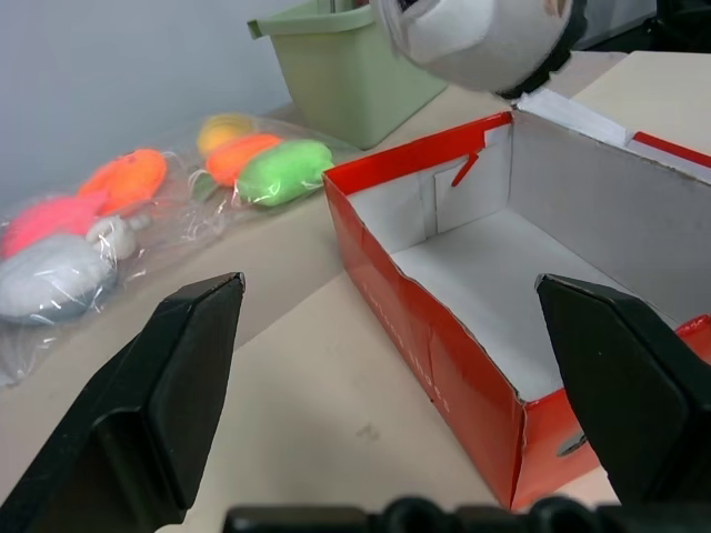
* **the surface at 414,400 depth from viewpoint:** 23.0 cm
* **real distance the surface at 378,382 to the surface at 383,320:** 3.8 cm
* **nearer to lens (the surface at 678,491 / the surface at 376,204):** the surface at 678,491
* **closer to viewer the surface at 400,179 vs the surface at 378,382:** the surface at 378,382
